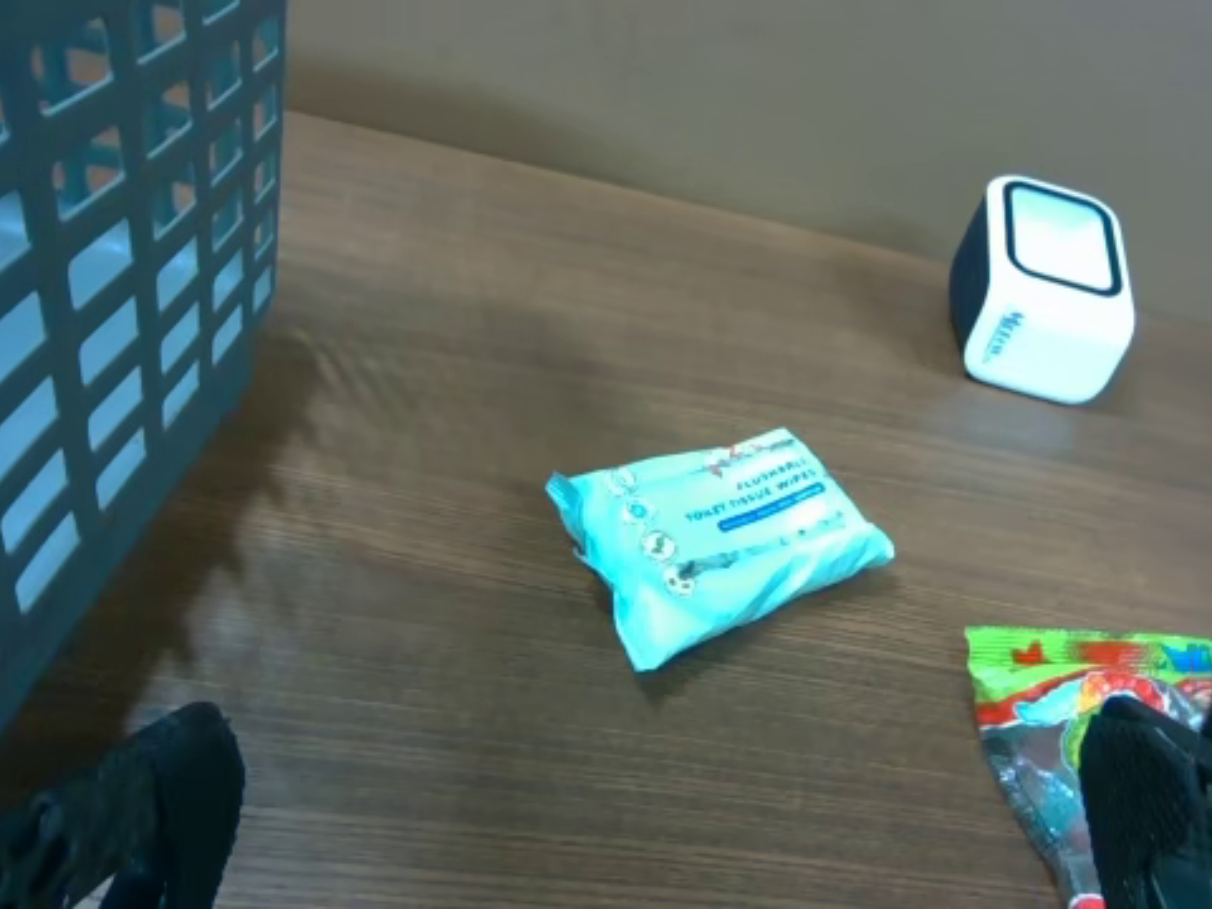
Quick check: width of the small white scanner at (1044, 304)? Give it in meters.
0.115 m or so.
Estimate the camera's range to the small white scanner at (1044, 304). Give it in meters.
I'd say 0.457 m.
